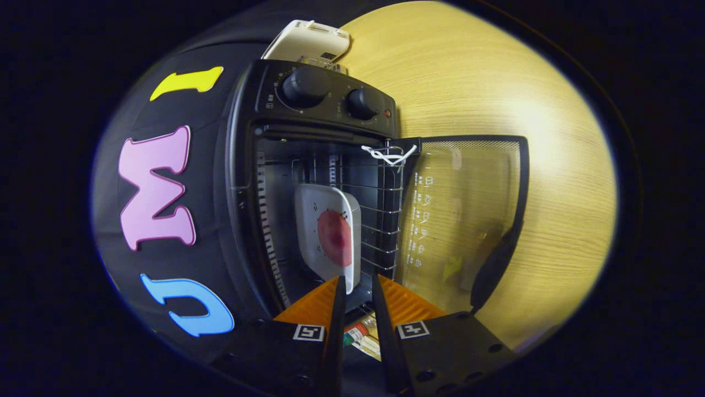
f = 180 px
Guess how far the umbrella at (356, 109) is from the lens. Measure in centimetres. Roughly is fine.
Not in frame.

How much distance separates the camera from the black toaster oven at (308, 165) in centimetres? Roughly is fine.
31

